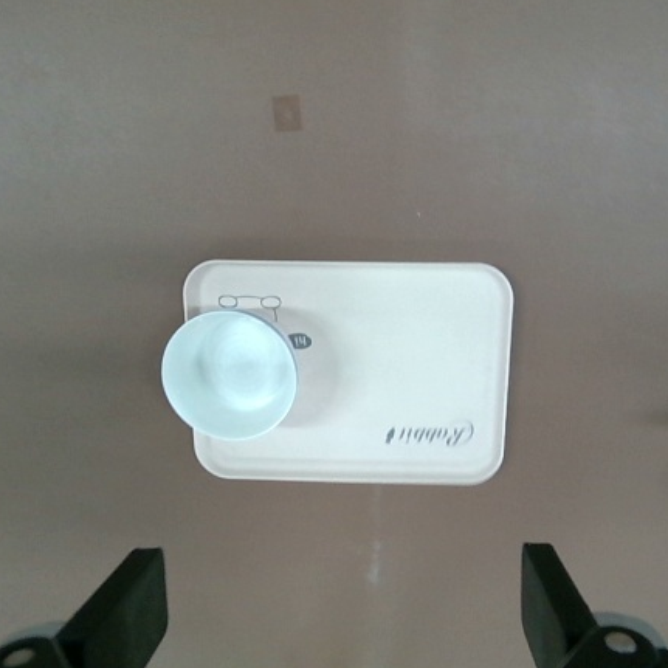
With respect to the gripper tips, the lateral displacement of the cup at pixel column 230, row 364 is 5.4 in to the left.
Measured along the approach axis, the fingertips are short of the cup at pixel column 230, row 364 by 15.9 in.
